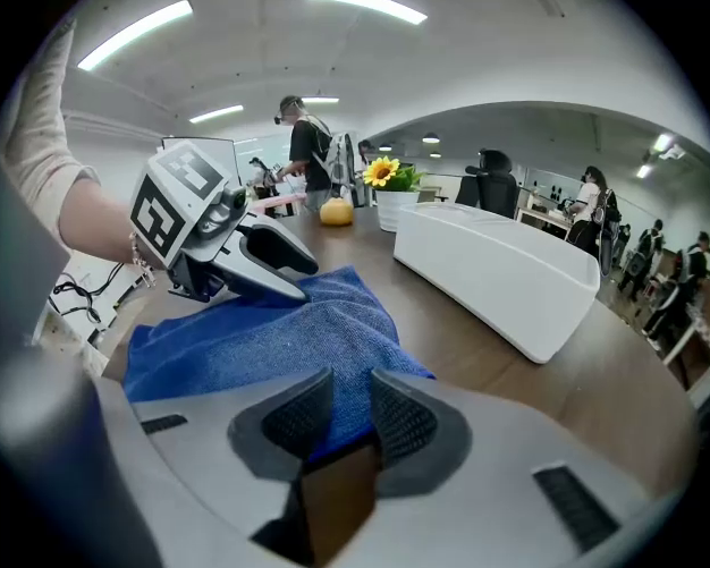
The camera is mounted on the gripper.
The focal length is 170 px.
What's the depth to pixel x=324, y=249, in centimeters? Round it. 33 cm
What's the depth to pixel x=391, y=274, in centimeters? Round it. 24 cm
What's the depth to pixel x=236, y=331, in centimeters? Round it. 15 cm
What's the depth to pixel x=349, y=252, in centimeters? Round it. 32 cm
